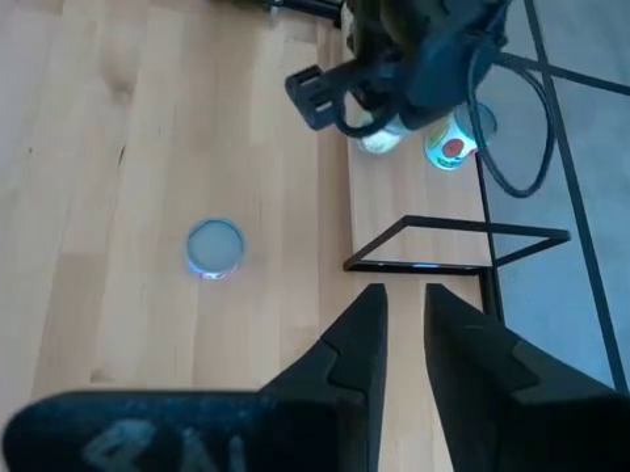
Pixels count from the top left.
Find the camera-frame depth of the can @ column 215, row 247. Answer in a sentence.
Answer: The camera sees the can @ column 215, row 247 at a depth of 18.8 inches.
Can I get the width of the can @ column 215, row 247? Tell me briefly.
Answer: The width of the can @ column 215, row 247 is 2.4 inches.
